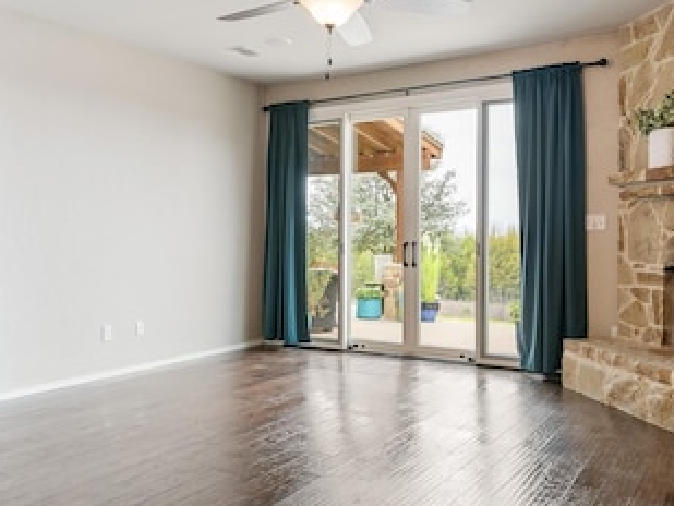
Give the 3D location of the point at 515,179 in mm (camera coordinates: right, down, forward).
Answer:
(1655, -679, 5898)

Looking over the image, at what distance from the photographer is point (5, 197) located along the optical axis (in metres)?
5.00

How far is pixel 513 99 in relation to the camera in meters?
5.79

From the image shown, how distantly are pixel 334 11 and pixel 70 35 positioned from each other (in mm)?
3005

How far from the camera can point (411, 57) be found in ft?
20.1

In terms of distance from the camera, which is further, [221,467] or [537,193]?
[537,193]

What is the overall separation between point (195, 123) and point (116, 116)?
950 mm

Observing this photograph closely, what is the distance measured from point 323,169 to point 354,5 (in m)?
3.76

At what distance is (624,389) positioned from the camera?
4503 millimetres

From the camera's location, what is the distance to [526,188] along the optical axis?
568 cm

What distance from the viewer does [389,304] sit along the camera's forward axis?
679cm

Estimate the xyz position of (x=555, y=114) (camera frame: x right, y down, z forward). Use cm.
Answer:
(189, -120, 550)

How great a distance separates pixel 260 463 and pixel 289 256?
371 cm

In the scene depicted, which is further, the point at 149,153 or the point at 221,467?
the point at 149,153

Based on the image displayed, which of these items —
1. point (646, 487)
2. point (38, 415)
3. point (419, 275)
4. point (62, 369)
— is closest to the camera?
point (646, 487)

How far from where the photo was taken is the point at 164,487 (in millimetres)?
3274

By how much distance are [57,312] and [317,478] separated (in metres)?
3.04

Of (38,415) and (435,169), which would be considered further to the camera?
(435,169)

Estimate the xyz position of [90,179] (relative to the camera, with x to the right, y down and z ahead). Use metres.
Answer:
(-2.07, -0.63, 5.62)

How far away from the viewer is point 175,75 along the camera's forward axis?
6.36 m

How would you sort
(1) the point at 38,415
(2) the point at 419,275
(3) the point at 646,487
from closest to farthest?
(3) the point at 646,487 → (1) the point at 38,415 → (2) the point at 419,275

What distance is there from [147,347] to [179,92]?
8.07 feet

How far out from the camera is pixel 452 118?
6.28m
